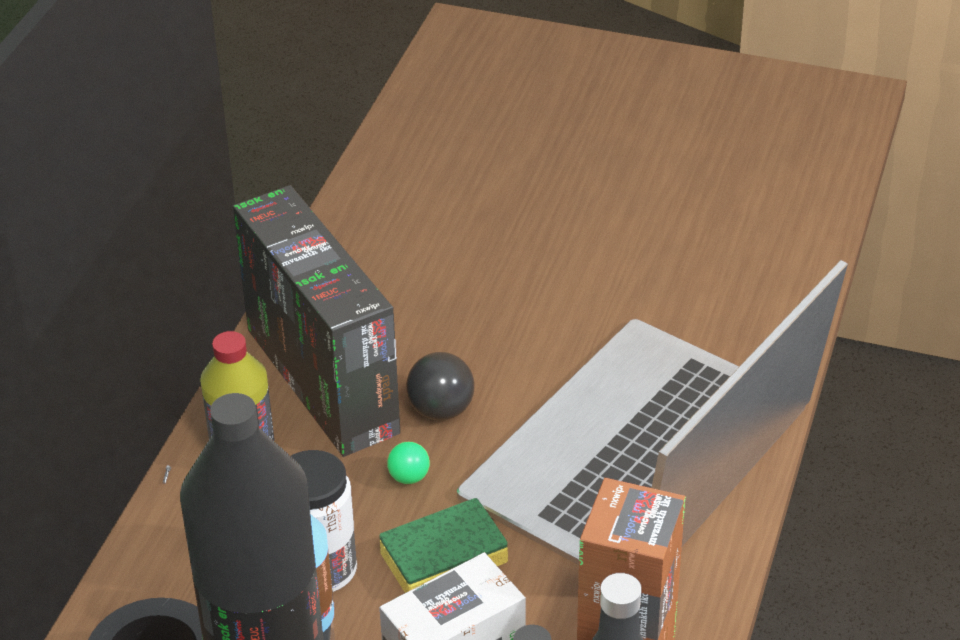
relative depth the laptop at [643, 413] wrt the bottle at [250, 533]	61 cm
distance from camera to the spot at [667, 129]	234 cm
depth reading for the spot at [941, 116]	312 cm
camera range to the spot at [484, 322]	209 cm
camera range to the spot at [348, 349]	187 cm
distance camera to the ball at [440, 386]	194 cm
